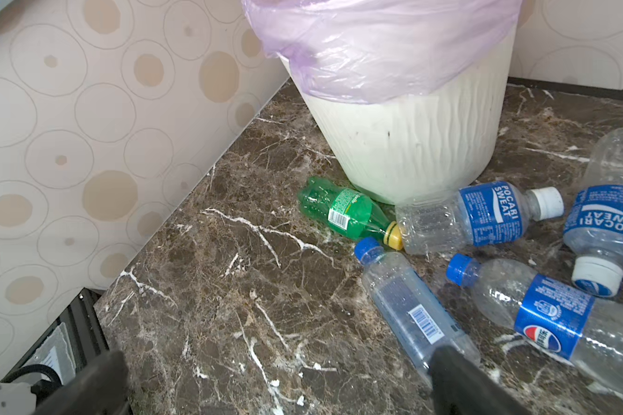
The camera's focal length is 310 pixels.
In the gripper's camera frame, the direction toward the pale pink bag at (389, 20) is up.
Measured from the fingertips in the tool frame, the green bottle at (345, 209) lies 91 millimetres right, 124 millimetres down and 294 millimetres forward.
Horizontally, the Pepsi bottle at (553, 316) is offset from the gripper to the right.
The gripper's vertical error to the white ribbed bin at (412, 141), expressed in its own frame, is 22 millimetres down.
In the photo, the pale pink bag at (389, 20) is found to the right of the gripper.
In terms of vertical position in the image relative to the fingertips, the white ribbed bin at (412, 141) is further up.
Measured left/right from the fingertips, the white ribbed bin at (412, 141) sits 145 millimetres right.
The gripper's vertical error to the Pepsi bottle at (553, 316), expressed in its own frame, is 123 millimetres down.
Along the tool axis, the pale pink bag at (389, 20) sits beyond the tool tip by 188 millimetres.
